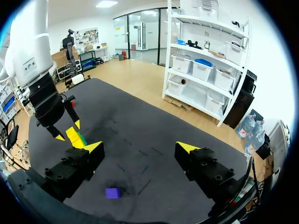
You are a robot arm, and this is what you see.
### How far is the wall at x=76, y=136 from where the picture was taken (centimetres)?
I'd say 22.7 cm.

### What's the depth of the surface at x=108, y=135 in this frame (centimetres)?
Roughly 34.3 cm from the viewpoint.

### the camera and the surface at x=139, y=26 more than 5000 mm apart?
no

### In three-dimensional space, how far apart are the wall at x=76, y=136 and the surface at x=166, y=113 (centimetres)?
About 36.0 cm, straight-line.

